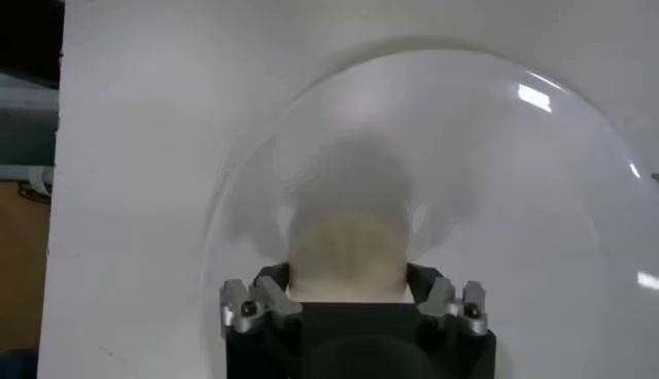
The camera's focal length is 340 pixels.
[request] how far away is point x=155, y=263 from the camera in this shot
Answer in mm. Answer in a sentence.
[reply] The distance from the camera to point x=155, y=263 is 235 millimeters.
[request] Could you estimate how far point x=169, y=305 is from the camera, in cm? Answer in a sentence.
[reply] In this image, the depth of point x=169, y=305 is roughly 23.4 centimeters.
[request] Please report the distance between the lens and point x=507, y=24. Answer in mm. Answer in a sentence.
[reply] In camera coordinates, point x=507, y=24 has a depth of 247 millimeters.
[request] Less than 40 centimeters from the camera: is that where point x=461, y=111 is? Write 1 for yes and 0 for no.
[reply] 1
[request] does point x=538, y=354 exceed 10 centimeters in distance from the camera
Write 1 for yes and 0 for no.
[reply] 1
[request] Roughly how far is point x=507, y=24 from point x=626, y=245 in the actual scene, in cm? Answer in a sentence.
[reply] In the real scene, point x=507, y=24 and point x=626, y=245 are separated by 18.3 centimeters, point to point.
